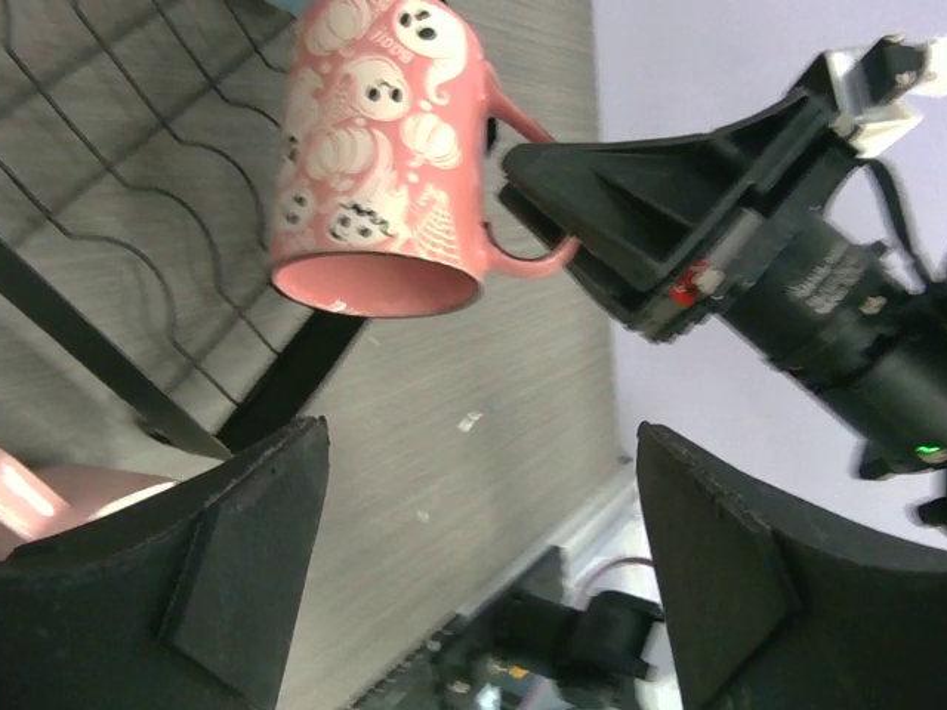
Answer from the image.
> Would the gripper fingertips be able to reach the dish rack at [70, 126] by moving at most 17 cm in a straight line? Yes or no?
No.
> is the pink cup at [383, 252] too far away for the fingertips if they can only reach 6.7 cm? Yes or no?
Yes.
